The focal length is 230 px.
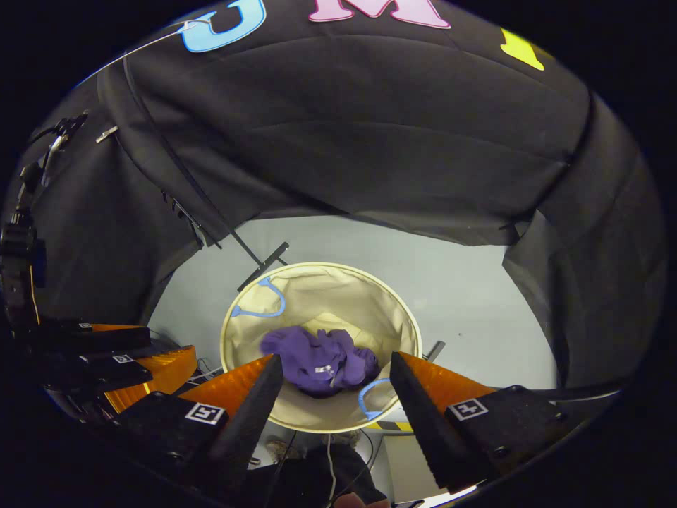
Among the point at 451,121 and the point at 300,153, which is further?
the point at 300,153

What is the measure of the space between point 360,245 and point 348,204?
0.634ft

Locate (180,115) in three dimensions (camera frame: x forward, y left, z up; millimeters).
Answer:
(483, 538, 551)

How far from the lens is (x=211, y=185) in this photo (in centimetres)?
80.1

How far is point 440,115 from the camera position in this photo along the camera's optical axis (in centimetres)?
46.2

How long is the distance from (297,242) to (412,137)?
2.143 ft

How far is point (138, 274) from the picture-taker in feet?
2.80

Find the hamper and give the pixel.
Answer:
(404, 317)

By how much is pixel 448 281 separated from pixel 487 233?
0.36m

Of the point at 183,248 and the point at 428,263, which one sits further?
the point at 183,248

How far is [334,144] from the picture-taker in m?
0.62

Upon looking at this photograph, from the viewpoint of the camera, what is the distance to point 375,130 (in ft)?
1.83

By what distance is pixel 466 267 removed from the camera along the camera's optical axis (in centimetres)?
82.2

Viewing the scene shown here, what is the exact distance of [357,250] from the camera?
903mm

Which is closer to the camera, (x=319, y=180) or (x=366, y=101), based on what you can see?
(x=366, y=101)

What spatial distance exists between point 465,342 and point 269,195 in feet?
3.28

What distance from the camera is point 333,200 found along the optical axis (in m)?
0.86

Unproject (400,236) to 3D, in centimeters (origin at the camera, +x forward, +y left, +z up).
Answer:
(91.0, -25.9, 8.2)
